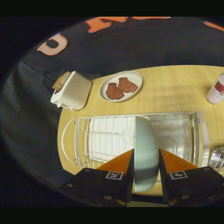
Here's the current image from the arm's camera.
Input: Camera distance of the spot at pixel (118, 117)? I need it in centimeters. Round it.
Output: about 37 cm
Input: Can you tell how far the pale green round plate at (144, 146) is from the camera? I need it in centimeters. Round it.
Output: about 11 cm
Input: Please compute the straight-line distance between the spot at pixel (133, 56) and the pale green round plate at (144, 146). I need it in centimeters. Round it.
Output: about 49 cm
